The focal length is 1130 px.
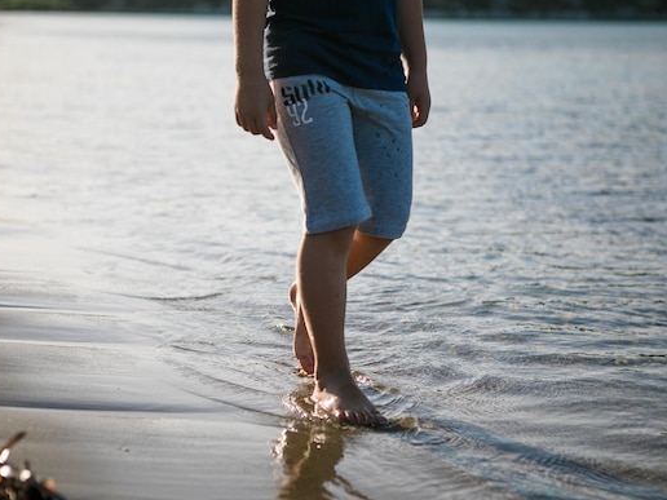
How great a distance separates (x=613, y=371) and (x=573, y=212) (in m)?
4.76

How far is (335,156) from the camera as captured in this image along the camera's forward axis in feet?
11.7

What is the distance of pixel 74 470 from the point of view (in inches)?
115

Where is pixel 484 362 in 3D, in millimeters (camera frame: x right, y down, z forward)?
(613, 458, 4583)

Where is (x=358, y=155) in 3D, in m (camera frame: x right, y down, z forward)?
(0.09, -0.32, 3.80)

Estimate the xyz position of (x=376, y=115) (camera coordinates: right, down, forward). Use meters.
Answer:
(0.14, -0.45, 3.74)

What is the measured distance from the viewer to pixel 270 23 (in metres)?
3.69

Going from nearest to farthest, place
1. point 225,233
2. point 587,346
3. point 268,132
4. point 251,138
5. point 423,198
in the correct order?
point 268,132
point 587,346
point 225,233
point 423,198
point 251,138

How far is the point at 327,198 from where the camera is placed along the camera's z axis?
11.7 feet

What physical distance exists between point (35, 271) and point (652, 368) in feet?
9.86

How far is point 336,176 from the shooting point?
357 cm

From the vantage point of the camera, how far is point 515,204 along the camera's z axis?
9452 mm

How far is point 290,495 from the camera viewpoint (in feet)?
9.70

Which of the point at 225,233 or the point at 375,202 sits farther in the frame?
the point at 225,233

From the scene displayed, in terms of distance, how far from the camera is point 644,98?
79.7ft

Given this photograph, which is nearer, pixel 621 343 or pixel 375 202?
pixel 375 202

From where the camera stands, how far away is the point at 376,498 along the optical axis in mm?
2981

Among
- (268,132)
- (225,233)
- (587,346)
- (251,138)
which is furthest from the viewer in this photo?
(251,138)

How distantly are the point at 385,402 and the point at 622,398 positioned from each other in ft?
2.90

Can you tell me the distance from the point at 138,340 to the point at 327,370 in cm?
109

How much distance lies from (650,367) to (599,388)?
44cm

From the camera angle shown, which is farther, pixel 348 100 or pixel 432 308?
pixel 432 308

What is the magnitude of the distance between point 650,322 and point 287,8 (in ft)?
8.87
